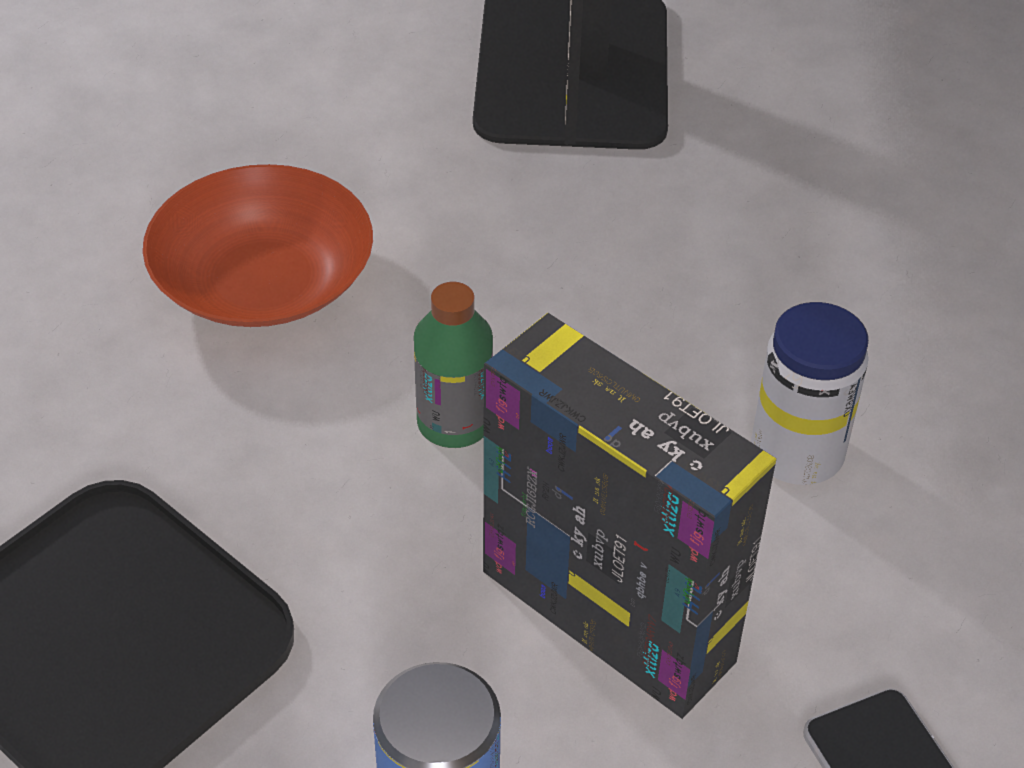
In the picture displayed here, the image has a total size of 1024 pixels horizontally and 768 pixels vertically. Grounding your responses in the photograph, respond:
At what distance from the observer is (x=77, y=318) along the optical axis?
1382 millimetres

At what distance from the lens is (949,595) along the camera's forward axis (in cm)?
121.7

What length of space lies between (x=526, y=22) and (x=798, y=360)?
57.1cm

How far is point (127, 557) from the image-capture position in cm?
122.4

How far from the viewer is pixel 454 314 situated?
3.982ft

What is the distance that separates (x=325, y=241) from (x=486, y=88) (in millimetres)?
236

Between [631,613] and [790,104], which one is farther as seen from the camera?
[790,104]

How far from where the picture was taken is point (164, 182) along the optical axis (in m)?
1.490

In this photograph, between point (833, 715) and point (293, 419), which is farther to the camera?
point (293, 419)

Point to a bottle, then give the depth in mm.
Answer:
[451, 368], 1235 mm

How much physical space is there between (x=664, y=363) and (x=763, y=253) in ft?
0.497

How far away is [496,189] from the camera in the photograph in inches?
58.67

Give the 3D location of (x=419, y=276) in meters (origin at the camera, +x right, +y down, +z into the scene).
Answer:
(-0.074, -0.086, 1.419)

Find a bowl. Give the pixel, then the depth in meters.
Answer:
(258, 244), 1.435 meters

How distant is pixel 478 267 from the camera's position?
4.681 ft

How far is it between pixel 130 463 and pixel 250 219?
0.847ft

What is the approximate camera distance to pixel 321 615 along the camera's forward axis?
119.8cm

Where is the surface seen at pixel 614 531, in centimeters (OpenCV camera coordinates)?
(6.2, 8.9, 107.3)

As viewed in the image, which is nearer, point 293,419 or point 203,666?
point 203,666
